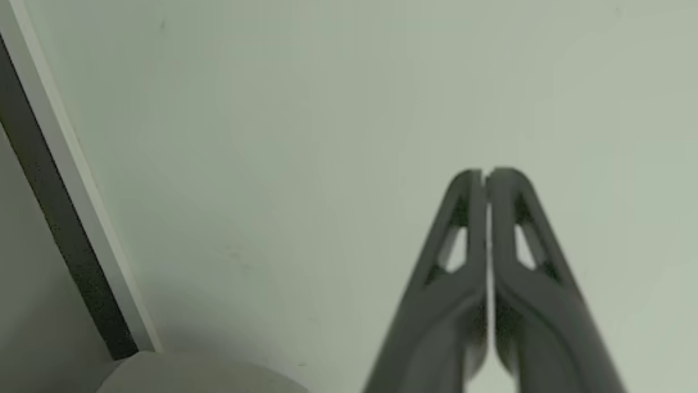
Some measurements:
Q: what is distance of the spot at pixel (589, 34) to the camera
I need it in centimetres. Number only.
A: 53.0
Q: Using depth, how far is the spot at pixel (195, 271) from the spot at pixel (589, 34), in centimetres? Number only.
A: 53.8
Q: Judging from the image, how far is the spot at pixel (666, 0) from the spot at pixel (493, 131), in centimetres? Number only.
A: 20.4
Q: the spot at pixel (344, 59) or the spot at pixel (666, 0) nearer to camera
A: spot at pixel (666, 0)
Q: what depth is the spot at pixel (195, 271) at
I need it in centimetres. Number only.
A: 81.3
